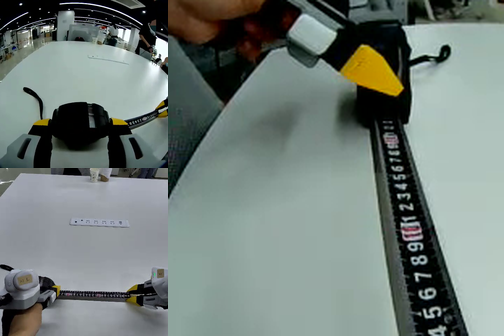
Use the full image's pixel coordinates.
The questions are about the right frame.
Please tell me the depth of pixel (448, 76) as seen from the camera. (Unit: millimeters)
374 millimeters
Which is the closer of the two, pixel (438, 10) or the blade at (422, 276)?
The blade at (422, 276)
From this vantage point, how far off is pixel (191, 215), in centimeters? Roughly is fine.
25 centimeters
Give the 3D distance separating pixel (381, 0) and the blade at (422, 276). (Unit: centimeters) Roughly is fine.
129 centimeters
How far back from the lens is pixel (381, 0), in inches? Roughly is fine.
48 inches
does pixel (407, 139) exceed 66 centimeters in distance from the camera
No
